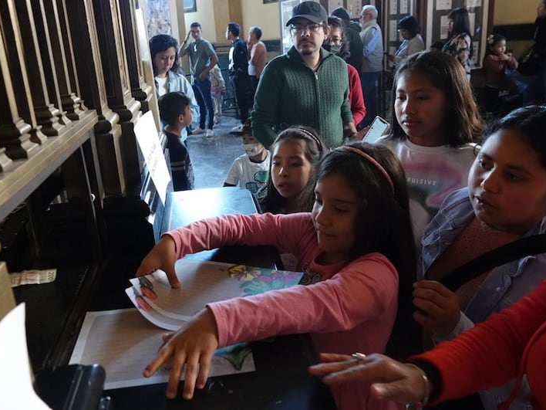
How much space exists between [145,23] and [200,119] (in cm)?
507

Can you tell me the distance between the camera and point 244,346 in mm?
793

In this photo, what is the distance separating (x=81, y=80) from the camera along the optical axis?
1150mm

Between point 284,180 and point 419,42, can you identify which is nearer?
point 284,180

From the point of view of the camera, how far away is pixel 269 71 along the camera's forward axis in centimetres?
222

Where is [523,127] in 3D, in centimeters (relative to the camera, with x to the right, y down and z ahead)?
(52, -16, 100)

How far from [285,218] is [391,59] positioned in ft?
17.2

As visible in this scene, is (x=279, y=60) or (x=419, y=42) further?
(x=419, y=42)

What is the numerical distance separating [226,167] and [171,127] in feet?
6.87

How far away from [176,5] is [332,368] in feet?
28.7

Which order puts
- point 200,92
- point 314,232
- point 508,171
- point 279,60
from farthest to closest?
point 200,92 > point 279,60 > point 314,232 > point 508,171

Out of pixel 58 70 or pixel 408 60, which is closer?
pixel 58 70

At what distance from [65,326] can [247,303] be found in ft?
1.10

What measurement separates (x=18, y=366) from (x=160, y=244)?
2.07 feet

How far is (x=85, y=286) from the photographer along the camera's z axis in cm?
99

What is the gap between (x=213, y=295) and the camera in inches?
36.5

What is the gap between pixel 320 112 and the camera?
7.40 ft

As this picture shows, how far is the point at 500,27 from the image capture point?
20.3 ft

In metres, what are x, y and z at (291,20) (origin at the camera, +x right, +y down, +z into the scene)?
(0.08, -0.86, 2.24)

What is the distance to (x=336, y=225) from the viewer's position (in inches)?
38.8

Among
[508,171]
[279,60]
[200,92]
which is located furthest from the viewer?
[200,92]

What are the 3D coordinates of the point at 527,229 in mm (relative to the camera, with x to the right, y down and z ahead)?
(554, 54, 1043)

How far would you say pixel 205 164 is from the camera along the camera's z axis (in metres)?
5.02
